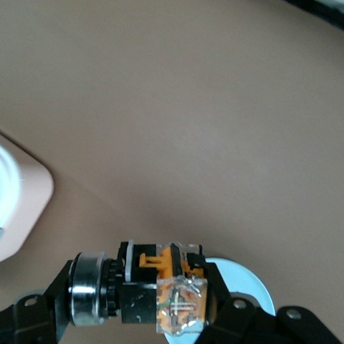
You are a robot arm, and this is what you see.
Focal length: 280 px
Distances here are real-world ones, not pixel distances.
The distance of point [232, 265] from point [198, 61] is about 35 centimeters.
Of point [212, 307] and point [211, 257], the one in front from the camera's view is point [212, 307].
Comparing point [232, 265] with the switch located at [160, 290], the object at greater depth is point [232, 265].
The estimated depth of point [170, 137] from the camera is 48 centimeters.
